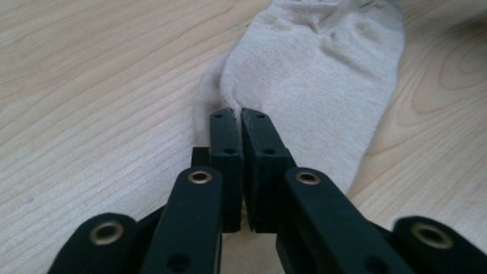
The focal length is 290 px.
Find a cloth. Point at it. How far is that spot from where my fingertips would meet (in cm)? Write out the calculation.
Where the fingertips would meet: pixel (233, 135), depth: about 11.4 cm
Cloth: pixel (307, 70), depth: about 16.3 cm
Forward = object depth - fingertip depth = 16.3 - 11.4 = 4.9 cm
Right of the fingertips: about 4.7 cm
Down from the fingertips: about -3.4 cm
Distance = sqrt(forward^2 + right^2 + down^2) = sqrt(4.9^2 + 4.7^2 + (-3.4)^2) = 7.6 cm
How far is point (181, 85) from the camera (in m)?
0.164
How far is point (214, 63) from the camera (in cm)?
17.0
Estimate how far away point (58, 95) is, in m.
0.158
